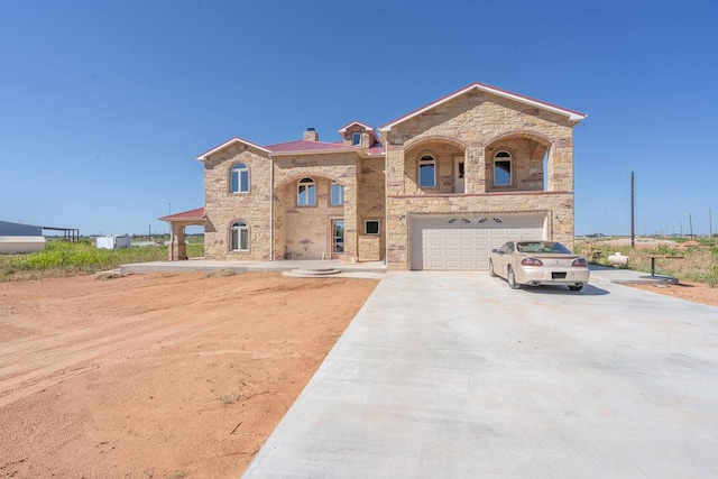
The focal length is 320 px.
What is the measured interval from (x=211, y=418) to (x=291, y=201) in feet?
57.9

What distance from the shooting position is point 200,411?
3363 mm

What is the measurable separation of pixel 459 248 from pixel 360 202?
7.08 meters

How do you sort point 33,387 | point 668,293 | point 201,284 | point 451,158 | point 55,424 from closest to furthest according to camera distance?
point 55,424 → point 33,387 → point 668,293 → point 201,284 → point 451,158

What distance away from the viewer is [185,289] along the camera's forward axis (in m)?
11.8

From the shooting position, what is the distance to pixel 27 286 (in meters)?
13.5

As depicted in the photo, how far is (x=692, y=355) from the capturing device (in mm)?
4520

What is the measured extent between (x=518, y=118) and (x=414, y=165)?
5213 mm

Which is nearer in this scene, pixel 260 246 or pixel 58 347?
pixel 58 347

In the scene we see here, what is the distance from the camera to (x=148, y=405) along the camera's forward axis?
3.51 metres

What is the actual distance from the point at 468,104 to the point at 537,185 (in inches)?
220

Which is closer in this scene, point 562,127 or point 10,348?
point 10,348

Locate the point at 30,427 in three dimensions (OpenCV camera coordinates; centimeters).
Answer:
(-326, 187, 316)

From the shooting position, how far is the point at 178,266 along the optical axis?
53.3 feet

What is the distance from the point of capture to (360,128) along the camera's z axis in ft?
70.2

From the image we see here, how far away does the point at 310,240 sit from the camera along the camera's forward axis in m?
20.0

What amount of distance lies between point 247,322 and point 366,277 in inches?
259

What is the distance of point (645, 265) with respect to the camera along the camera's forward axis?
17.9 meters

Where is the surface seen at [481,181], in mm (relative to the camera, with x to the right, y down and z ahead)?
(5543, -2632, 14352)

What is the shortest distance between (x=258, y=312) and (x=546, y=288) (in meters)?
8.47

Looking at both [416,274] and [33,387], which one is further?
[416,274]

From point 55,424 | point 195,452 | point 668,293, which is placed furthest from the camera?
point 668,293

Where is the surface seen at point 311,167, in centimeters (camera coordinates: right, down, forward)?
(-278, -418, 1853)
